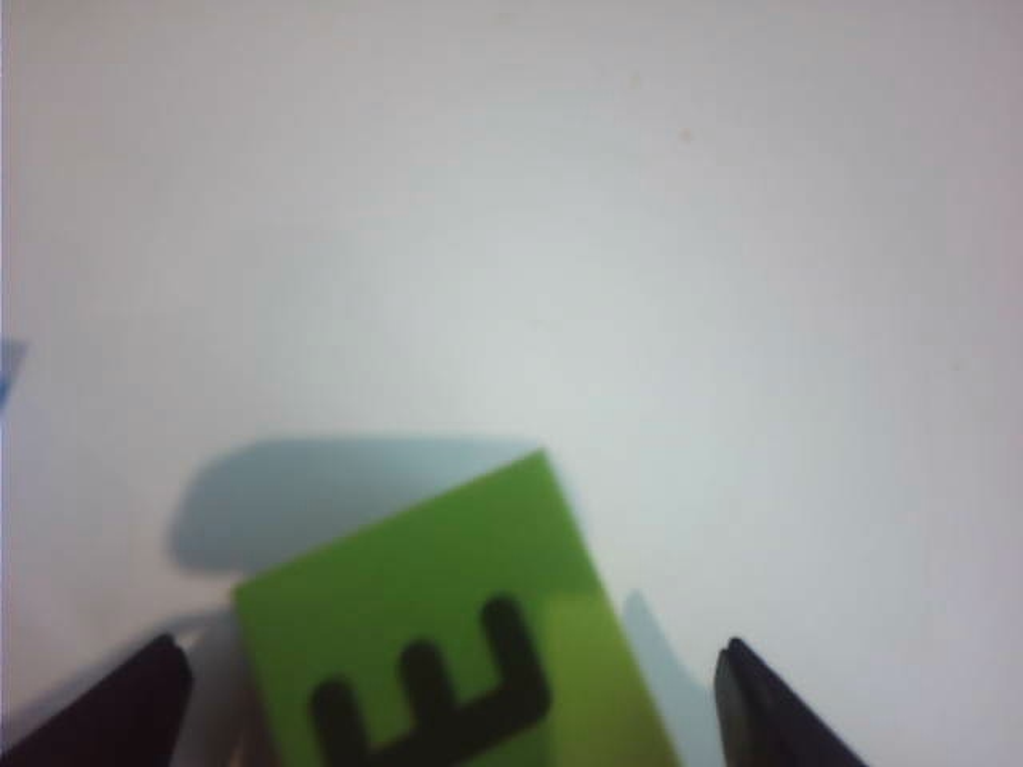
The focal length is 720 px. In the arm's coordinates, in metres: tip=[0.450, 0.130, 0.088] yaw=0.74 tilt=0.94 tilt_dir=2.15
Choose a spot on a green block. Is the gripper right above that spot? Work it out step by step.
Green block: at (449, 635)
Going straight down, the gripper lands at: (445, 663)
Offset right in the picture ~ 0.001 m
Offset up in the picture ~ 0.004 m
Picture right, in the arm's axes = (cos(yaw), sin(yaw)) = (cos(0.74), sin(0.74)) = (0.738, 0.674)
Picture up, in the arm's axes = (-sin(yaw), cos(yaw)) = (-0.674, 0.738)
Move = offset right * picture right + offset up * picture up = 0.001 * (0.738, 0.674) + 0.004 * (-0.674, 0.738) = (-0.002, 0.004) m
New position = tip + move = (0.450, 0.130) + (-0.002, 0.004) = (0.448, 0.134) m
Distance to move = sqrt((-0.002)**2 + 0.004**2) = 0.004 m
Lined up (within 0.02 m)? 0.004 < 0.02, so yes
